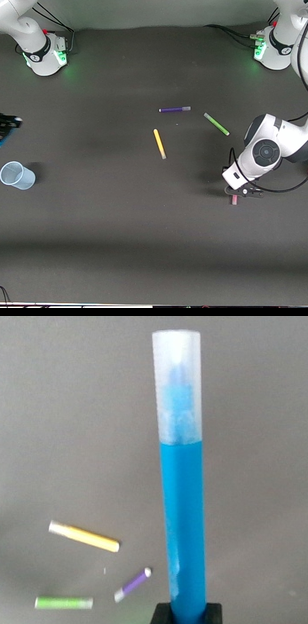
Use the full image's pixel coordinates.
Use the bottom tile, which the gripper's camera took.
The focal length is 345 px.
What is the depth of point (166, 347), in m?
0.103
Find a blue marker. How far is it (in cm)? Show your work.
Pixel: (180, 496)
Endpoints: (162, 495), (203, 493)
Size in pixels = √((203 - 162)² + (495 - 493)²) = 41 px
Physical size ≈ 1.5 cm
Depth = focal length × physical size / size in pixels = 345 × 1.5 / 41 = 12.6 cm
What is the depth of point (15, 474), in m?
0.563
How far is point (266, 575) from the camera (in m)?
0.758
